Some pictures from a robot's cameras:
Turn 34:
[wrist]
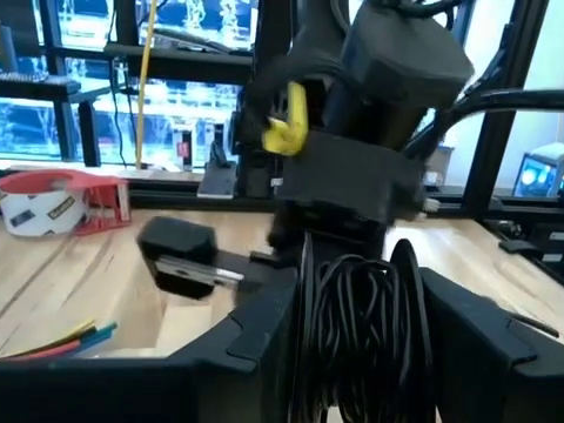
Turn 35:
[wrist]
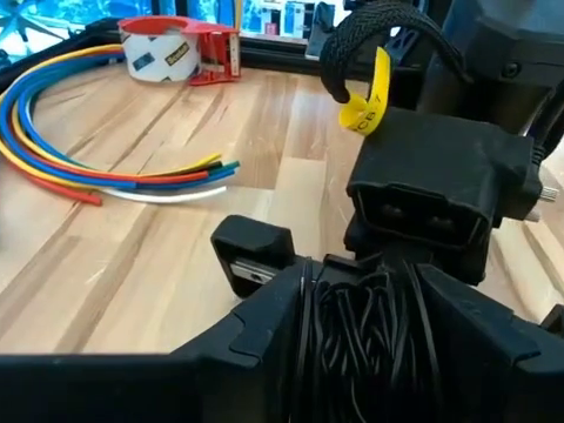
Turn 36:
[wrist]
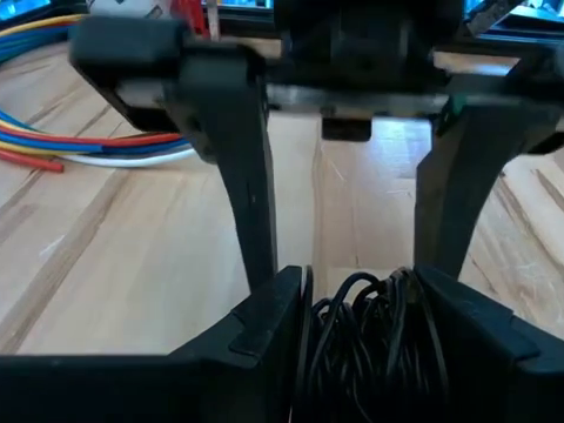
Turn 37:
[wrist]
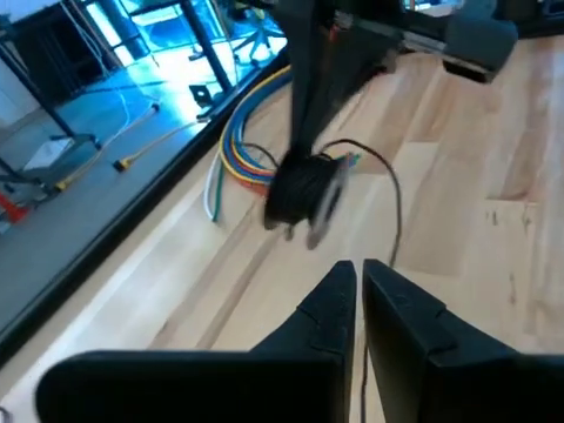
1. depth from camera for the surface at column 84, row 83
About 433.9 centimeters.
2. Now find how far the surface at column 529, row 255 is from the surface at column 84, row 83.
About 491.1 centimeters.
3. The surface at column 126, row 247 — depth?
About 44.3 centimeters.
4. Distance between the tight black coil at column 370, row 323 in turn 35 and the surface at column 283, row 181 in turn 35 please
About 23.3 centimeters.
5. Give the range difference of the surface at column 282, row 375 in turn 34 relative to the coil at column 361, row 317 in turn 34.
About -2.3 centimeters.
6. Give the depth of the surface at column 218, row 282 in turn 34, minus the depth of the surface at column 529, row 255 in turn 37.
-4.7 centimeters.
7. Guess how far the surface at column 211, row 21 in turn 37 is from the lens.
About 347.6 centimeters.
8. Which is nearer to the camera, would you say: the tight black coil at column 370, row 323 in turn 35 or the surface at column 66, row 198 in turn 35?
The tight black coil at column 370, row 323 in turn 35.
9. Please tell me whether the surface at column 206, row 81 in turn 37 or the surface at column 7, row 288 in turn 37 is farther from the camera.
The surface at column 206, row 81 in turn 37.
